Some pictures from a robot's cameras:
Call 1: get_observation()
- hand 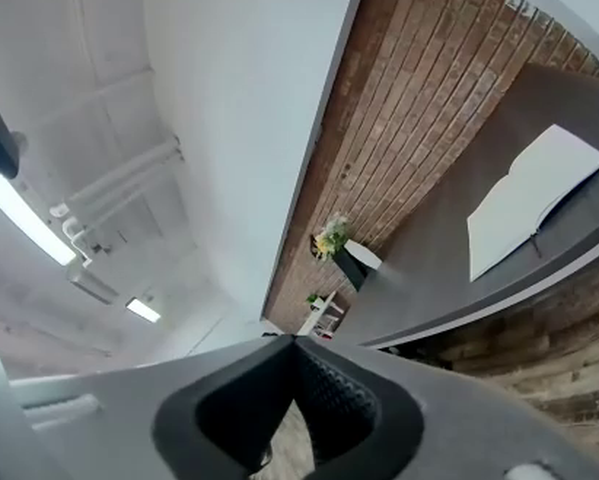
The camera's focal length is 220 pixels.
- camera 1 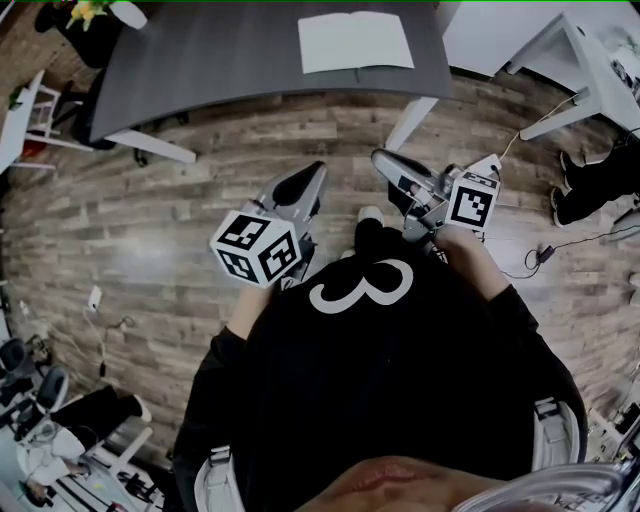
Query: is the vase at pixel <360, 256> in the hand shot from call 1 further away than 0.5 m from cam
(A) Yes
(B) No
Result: A
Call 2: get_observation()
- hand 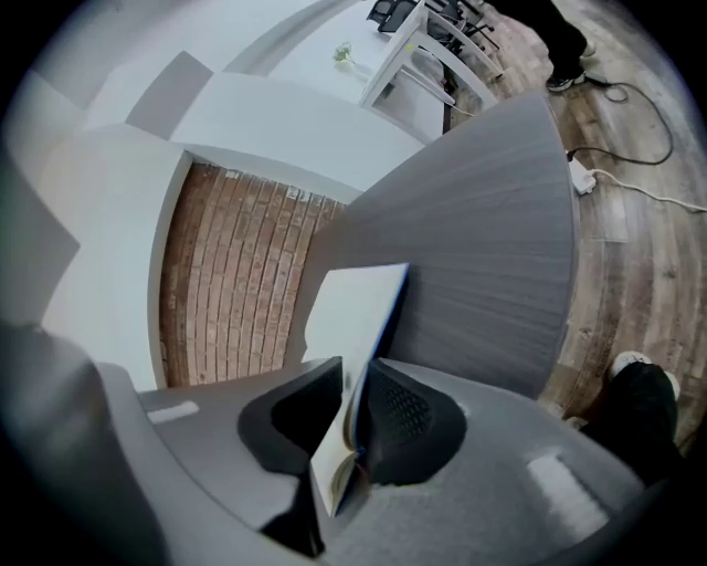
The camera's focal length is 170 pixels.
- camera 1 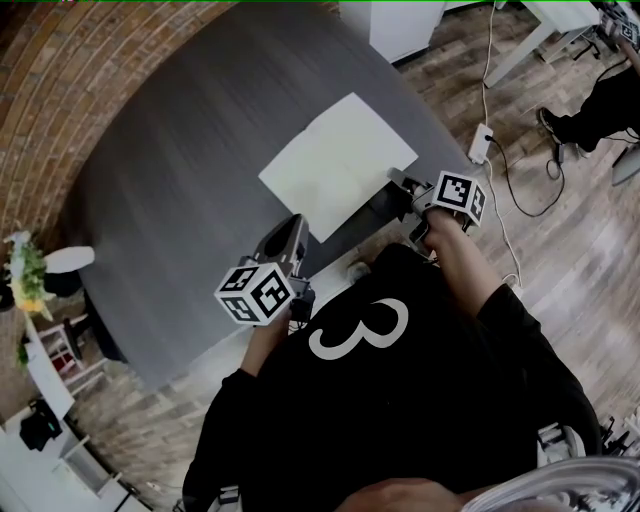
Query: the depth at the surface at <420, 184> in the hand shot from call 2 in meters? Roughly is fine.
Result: 0.1 m
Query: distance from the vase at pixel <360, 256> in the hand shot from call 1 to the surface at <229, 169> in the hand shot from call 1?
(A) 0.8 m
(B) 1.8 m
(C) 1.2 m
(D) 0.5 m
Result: C
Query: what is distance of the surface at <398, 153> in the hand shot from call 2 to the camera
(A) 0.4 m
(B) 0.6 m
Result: B
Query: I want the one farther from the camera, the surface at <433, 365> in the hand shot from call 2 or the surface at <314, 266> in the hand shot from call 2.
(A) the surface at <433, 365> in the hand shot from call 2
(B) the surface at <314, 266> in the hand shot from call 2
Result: B
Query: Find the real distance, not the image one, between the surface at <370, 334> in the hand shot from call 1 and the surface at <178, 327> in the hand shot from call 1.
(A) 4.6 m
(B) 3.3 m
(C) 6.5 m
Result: A
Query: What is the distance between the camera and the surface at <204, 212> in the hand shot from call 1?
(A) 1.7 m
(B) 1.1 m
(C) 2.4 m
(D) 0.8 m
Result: C
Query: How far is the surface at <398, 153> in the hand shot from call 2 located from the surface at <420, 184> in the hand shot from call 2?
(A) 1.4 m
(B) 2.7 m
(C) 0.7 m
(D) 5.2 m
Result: C
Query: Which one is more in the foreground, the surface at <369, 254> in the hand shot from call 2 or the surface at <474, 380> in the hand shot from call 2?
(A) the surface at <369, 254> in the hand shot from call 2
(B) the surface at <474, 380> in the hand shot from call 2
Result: B
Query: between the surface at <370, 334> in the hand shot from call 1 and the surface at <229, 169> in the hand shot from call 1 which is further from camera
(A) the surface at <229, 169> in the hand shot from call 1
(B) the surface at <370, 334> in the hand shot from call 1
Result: A
